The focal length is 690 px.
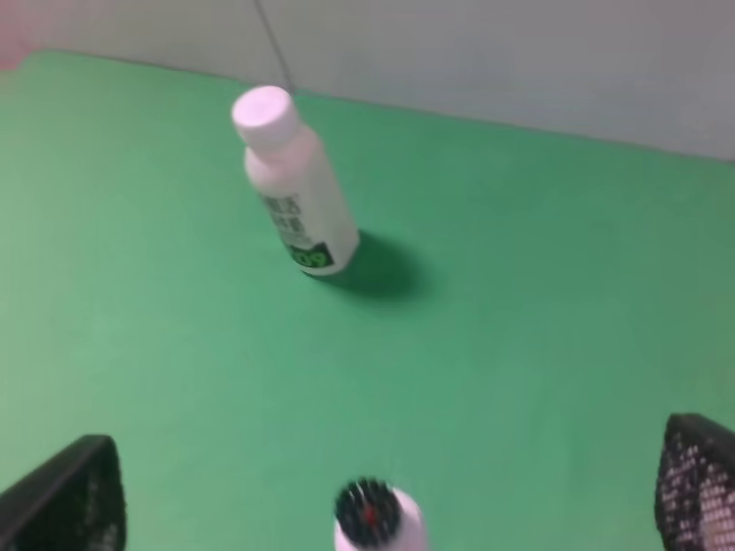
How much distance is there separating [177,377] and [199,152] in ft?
0.861

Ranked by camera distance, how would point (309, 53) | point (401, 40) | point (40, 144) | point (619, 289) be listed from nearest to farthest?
point (619, 289)
point (401, 40)
point (309, 53)
point (40, 144)

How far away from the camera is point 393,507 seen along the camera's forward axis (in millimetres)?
281

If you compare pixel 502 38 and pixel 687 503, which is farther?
pixel 502 38

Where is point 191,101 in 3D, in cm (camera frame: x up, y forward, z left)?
(19.4, 75.1, 18.7)

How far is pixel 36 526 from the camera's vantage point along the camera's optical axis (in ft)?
0.283

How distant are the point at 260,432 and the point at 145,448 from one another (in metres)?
0.086

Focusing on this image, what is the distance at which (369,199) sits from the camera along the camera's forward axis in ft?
1.954

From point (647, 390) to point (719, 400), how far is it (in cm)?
4.1

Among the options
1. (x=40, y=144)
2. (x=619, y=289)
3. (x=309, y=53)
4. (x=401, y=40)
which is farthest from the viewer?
(x=40, y=144)

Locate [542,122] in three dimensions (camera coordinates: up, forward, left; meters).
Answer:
(0.134, 0.588, -0.150)

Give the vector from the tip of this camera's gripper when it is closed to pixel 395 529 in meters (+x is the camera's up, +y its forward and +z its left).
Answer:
(-0.071, 0.164, -0.008)

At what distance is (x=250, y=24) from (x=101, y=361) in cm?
34.0

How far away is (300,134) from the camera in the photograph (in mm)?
468

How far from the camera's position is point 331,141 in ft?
2.143

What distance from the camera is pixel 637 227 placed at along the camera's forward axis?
1.697 ft

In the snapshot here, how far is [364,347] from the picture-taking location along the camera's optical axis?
507 millimetres

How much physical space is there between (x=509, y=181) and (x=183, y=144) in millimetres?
339

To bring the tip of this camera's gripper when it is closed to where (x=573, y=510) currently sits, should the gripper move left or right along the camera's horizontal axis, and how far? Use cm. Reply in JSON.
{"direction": "right", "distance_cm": 11.7}

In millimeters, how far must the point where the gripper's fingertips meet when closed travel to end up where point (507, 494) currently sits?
327

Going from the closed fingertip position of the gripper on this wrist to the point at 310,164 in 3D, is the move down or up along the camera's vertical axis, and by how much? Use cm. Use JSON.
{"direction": "up", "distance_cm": 11.1}

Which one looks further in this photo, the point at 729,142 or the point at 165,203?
the point at 165,203

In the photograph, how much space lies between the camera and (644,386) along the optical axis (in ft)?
1.455

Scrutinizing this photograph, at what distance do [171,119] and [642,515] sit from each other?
58.4 cm

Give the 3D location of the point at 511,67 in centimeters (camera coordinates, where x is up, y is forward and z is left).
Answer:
(17.2, 55.8, -11.8)

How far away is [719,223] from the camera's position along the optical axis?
1.654ft

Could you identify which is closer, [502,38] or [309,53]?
[502,38]
